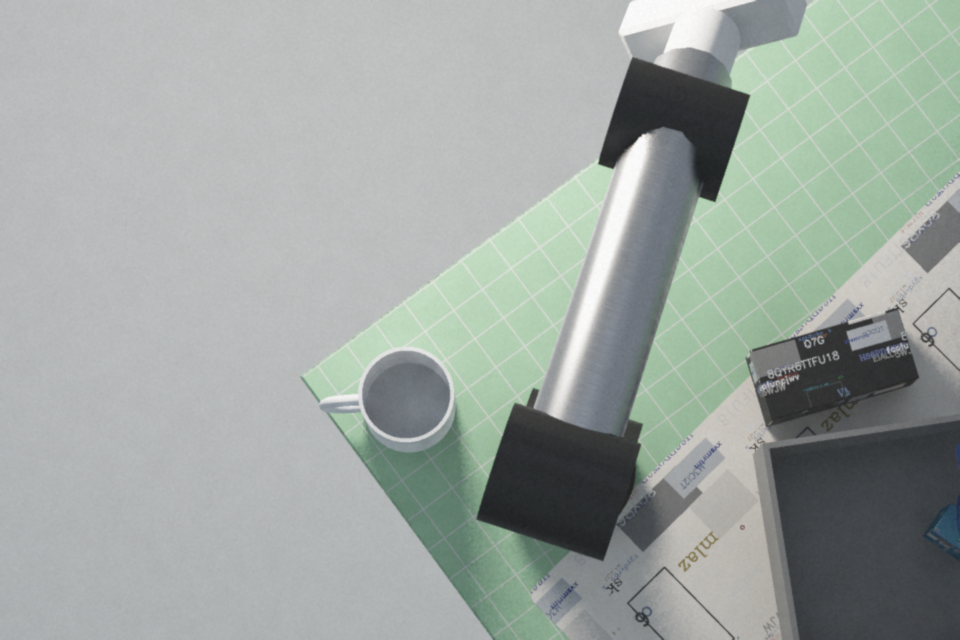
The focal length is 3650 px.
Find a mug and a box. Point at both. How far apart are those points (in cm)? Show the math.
Mug: at (402, 399), depth ≈ 329.2 cm
Box: at (832, 367), depth ≈ 322.3 cm
Offset across the image ≈ 38.2 cm
Depth offset = 329.2 - 322.3 = 6.9 cm
Straight-line distance = √(offset across the image² + depth offset²) = √(38.2² + 6.9²) = 38.8 cm
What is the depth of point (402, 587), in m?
4.209
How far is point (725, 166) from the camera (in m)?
2.878
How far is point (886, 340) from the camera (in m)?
3.225
